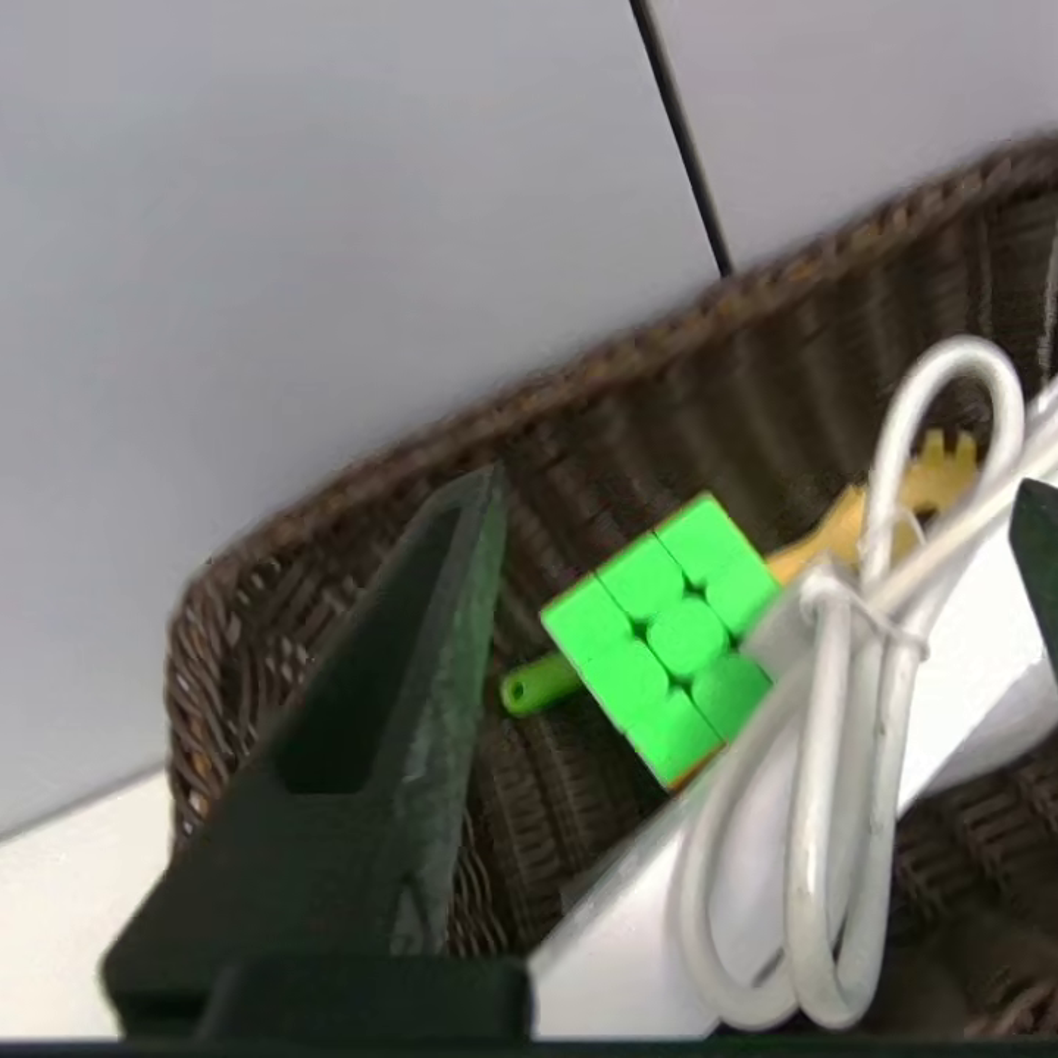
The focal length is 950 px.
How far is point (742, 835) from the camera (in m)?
0.184
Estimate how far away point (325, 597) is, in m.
0.276
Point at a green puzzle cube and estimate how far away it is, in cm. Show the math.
Pixel: (653, 619)
Edge pixels: (600, 703), (771, 576)
Size in the image = sqrt((771 - 600)^2 + (703 - 576)^2) = 213 px
Physical size ≈ 5.4 cm
Distance from the camera = focal length * physical size / size in the image = 950 * 5.4 / 213 = 24.1 cm
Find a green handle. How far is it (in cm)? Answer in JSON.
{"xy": [541, 681], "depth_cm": 31.2}
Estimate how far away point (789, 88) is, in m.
0.227
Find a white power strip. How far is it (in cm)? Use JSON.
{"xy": [613, 989], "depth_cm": 18.3}
